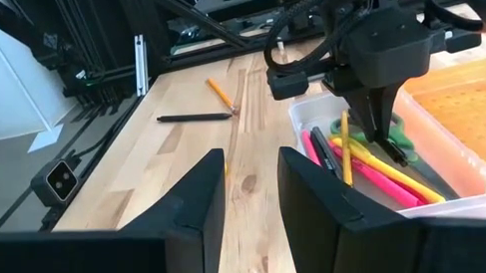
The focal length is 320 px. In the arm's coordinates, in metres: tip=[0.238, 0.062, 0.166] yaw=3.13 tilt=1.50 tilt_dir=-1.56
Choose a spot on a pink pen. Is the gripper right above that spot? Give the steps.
Pink pen: at (393, 189)
Where the gripper would land: below the picture
Gap right in the picture ~ 0.098 m
Gap up in the picture ~ 0.138 m
Picture right, in the arm's axes = (cos(yaw), sin(yaw)) = (cos(3.13), sin(3.13)) = (-1.000, 0.012)
Picture up, in the arm's axes = (-sin(yaw), cos(yaw)) = (-0.012, -1.000)
Move = gap right * picture right + gap up * picture up = 0.098 * (-1.000, 0.012) + 0.138 * (-0.012, -1.000) = (-0.100, -0.137) m
New position = tip + move = (0.238, 0.062) + (-0.100, -0.137) = (0.138, -0.075) m
Distance to move = sqrt((-0.100)**2 + (-0.137)**2) = 0.170 m
Lined up (within 0.02 m)? 0.170 >= 0.02, so no
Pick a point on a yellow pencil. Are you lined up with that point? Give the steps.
Yellow pencil: at (346, 163)
Where the gripper would land: below the picture
Gap right in the picture ~ 0.072 m
Gap up in the picture ~ 0.181 m
Picture right, in the arm's axes = (cos(yaw), sin(yaw)) = (cos(3.13), sin(3.13)) = (-1.000, 0.012)
Picture up, in the arm's axes = (-sin(yaw), cos(yaw)) = (-0.012, -1.000)
Move = gap right * picture right + gap up * picture up = 0.072 * (-1.000, 0.012) + 0.181 * (-0.012, -1.000) = (-0.074, -0.180) m
New position = tip + move = (0.238, 0.062) + (-0.074, -0.180) = (0.164, -0.118) m
Distance to move = sqrt((-0.074)**2 + (-0.180)**2) = 0.195 m
Lined up (within 0.02 m)? 0.195 >= 0.02, so no
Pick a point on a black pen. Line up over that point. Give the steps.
Black pen: at (207, 116)
Where the gripper would land: below the picture
Gap right in the picture ~ -0.085 m
Gap up in the picture ~ 0.384 m
Picture right, in the arm's axes = (cos(yaw), sin(yaw)) = (cos(3.13), sin(3.13)) = (-1.000, 0.012)
Picture up, in the arm's axes = (-sin(yaw), cos(yaw)) = (-0.012, -1.000)
Move = gap right * picture right + gap up * picture up = -0.085 * (-1.000, 0.012) + 0.384 * (-0.012, -1.000) = (0.080, -0.385) m
New position = tip + move = (0.238, 0.062) + (0.080, -0.385) = (0.318, -0.323) m
Distance to move = sqrt(0.080**2 + (-0.385)**2) = 0.393 m
Lined up before moving (within 0.02 m)? 0.393 >= 0.02, so no
